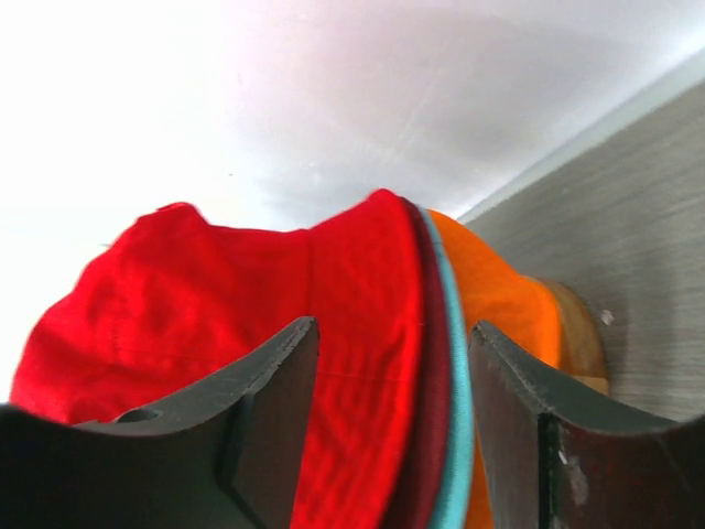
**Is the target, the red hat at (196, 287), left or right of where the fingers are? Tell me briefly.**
My answer: left.

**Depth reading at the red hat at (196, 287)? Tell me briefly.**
18.9 cm from the camera.

